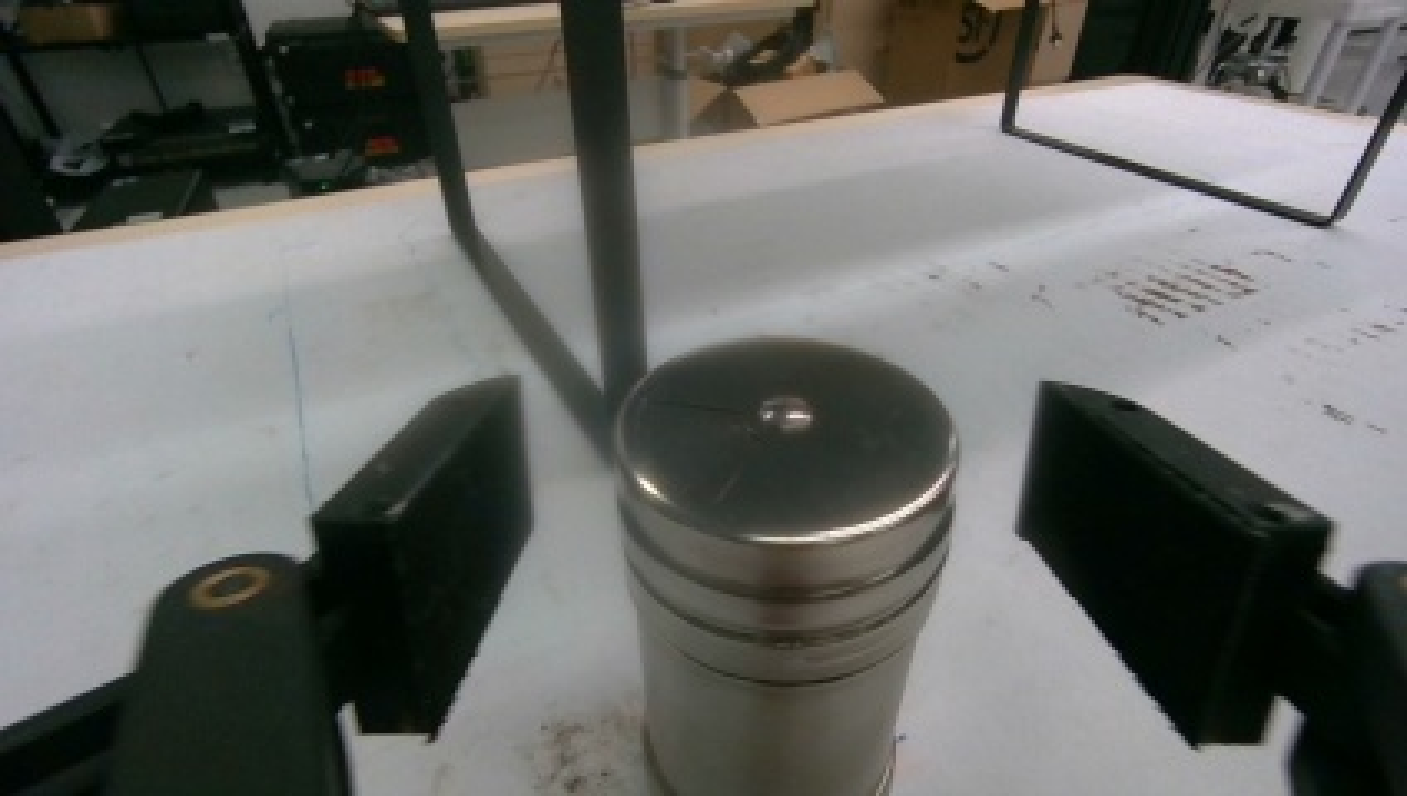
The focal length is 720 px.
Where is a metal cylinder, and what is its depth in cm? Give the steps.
Position in the image: (788, 439)
Edge pixels: (628, 567), (940, 567)
Apparent span = 940 − 628 = 312 px
Actual span ≈ 3.5 cm
Distance = focal length × actual span / apparent span = 720 × 3.5 / 312 = 8.1 cm
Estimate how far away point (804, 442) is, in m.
0.08
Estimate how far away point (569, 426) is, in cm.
21.6
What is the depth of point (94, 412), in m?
0.23
